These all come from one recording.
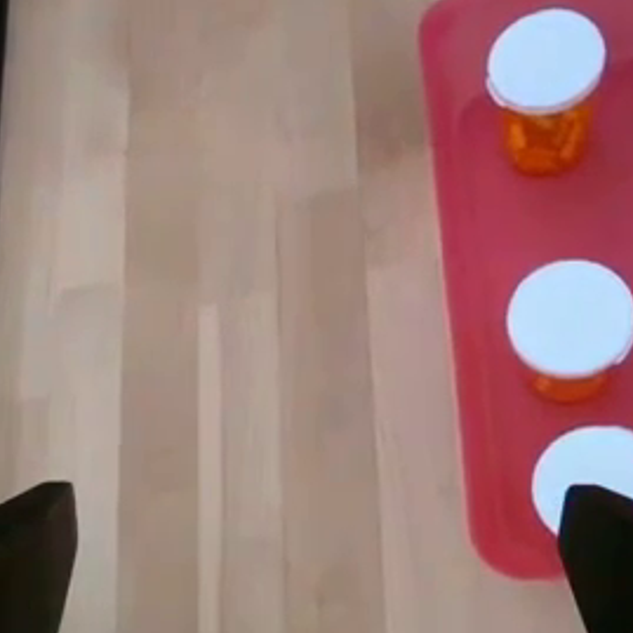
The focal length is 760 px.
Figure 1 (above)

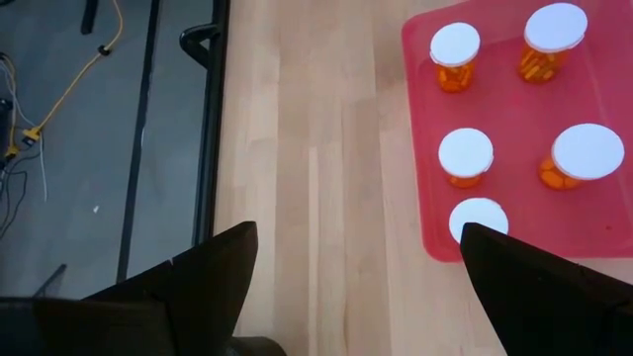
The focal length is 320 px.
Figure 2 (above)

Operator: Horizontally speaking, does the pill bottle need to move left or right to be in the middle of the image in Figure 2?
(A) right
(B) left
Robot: (B)
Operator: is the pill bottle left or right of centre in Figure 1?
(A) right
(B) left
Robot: (A)
